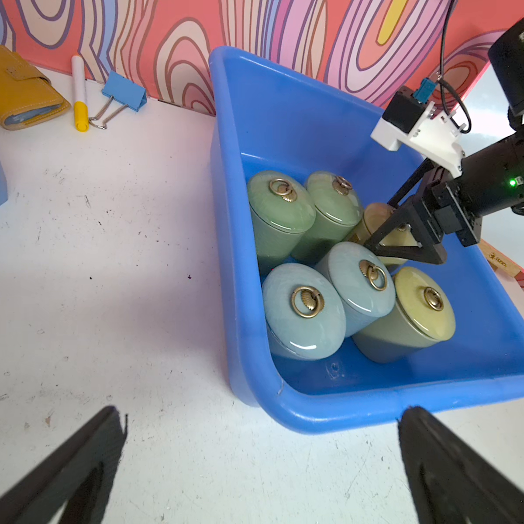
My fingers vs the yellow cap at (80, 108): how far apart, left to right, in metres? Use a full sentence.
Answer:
Relative to the jaws, the side-to-side position of the yellow cap at (80, 108) is 0.220 metres left.
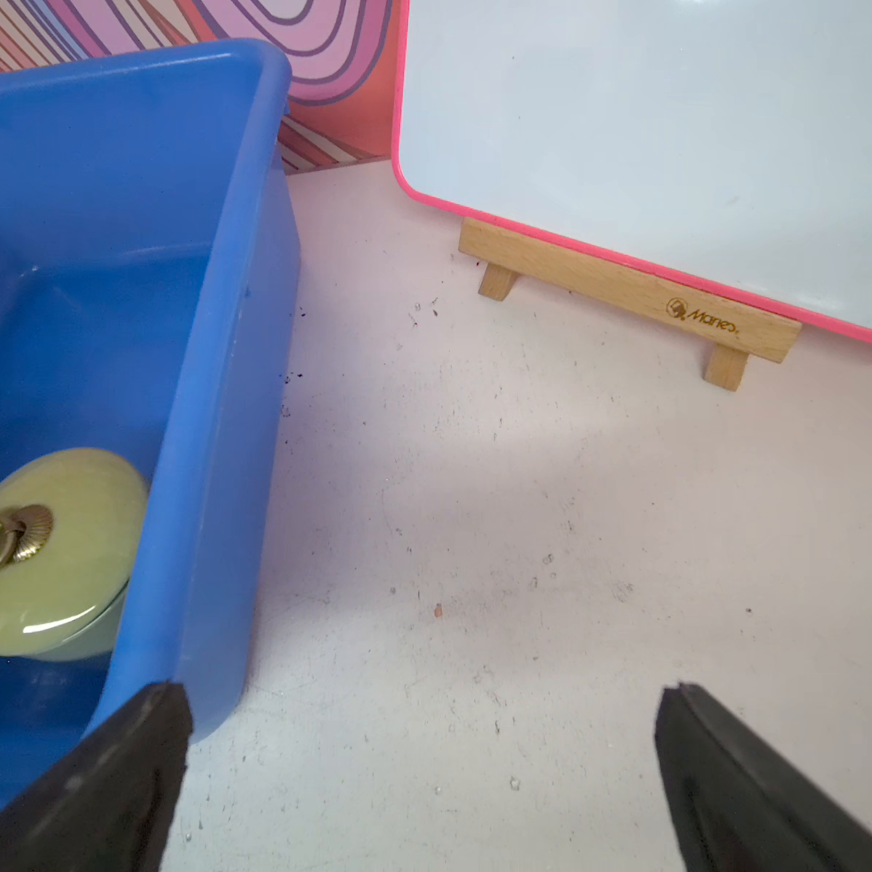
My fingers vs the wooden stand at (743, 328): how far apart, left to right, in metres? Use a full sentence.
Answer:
Relative to the jaws, the side-to-side position of the wooden stand at (743, 328) is 0.161 metres right.
